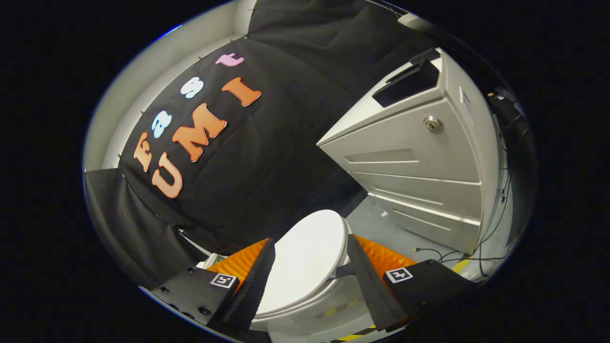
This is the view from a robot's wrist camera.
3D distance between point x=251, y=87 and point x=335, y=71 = 0.460 meters
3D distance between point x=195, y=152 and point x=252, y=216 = 0.489 meters
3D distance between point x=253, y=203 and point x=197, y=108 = 0.666 meters
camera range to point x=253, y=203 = 0.736 meters
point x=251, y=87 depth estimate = 0.636 meters
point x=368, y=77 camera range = 0.681 meters
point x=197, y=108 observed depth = 0.588 meters
